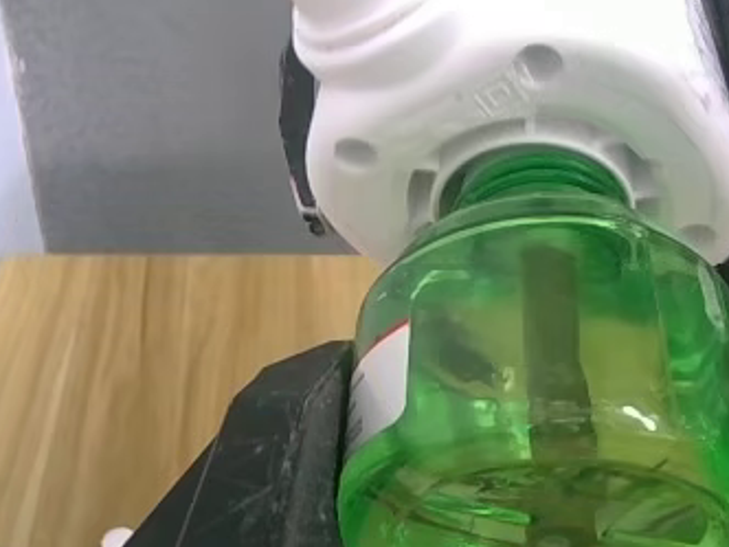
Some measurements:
(1) i need the depth for the spot at x=113, y=398
Solution: 468mm
(2) Next: the spot at x=9, y=422 or the spot at x=528, y=110, which is closer to the camera?
Solution: The spot at x=528, y=110
(3) What distance separates the spot at x=688, y=236 from the camera?
Solution: 106mm
